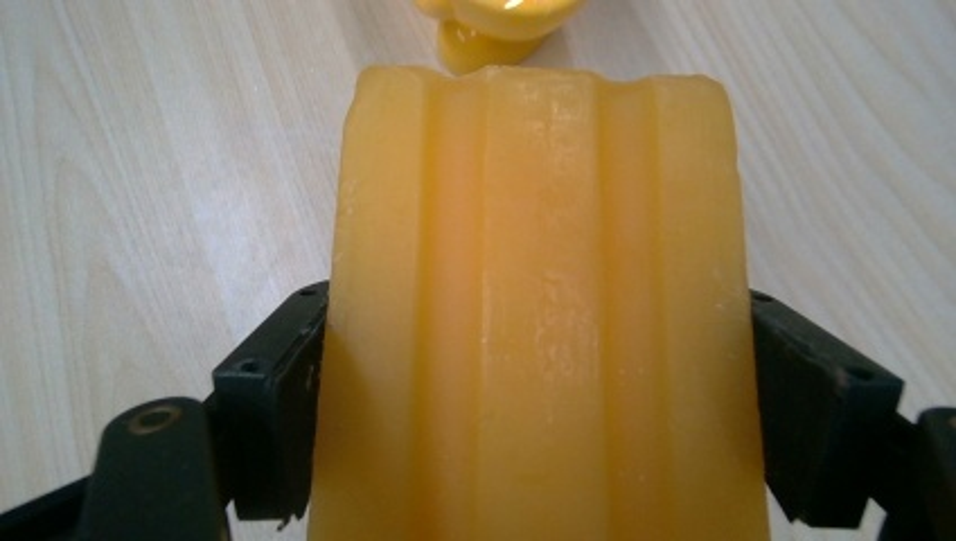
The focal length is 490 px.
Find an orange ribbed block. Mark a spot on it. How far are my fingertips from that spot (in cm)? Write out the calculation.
Where the fingertips would meet: at (516, 298), depth ≈ 11.2 cm
Orange ribbed block: at (530, 305), depth ≈ 7.6 cm
Forward = object depth - fingertip depth = 7.6 - 11.2 = -3.6 cm
Right of the fingertips ≈ 0.0 cm
Down from the fingertips ≈ -0.1 cm
Distance = √(forward² + right² + down²) = √((-3.6)² + 0.0² + (-0.1)²) = 3.6 cm
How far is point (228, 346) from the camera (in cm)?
16.8
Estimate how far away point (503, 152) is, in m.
0.08
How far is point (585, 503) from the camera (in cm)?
7.1
